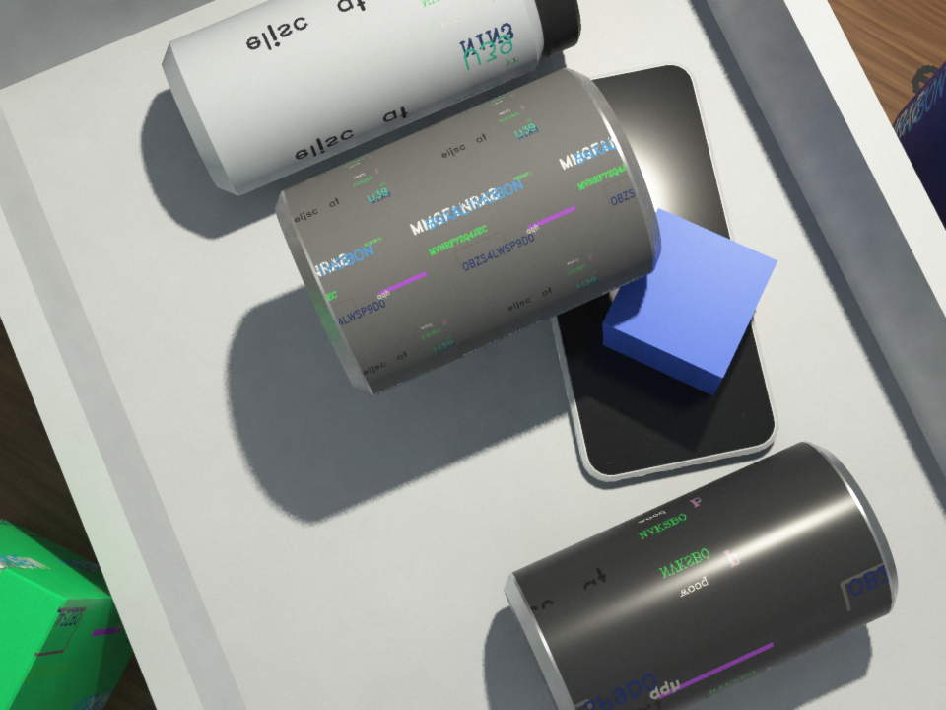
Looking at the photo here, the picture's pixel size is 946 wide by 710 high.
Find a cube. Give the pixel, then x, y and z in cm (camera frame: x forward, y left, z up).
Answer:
(689,304), at (48.3, -7.4, 1.7)

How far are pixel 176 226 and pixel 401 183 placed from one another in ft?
0.47

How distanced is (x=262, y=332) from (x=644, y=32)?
0.19 meters

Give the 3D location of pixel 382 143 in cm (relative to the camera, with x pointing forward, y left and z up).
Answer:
(55.1, 3.5, 8.3)

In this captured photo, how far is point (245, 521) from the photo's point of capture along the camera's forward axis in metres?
0.53

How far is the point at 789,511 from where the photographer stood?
465 mm

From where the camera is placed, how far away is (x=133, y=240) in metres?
0.54

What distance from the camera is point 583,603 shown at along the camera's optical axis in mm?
460

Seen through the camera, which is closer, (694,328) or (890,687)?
(694,328)

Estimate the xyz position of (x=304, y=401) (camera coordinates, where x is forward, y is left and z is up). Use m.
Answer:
(0.534, 0.064, -0.018)

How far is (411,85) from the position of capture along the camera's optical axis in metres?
0.51

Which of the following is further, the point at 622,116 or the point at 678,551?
the point at 622,116

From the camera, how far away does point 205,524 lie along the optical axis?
52.6 cm

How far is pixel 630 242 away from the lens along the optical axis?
44.3cm

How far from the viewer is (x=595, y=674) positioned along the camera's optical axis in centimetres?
45.4

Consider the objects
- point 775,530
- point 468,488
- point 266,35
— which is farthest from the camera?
point 468,488

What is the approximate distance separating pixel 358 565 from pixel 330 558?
11mm

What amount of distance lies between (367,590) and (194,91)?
191mm
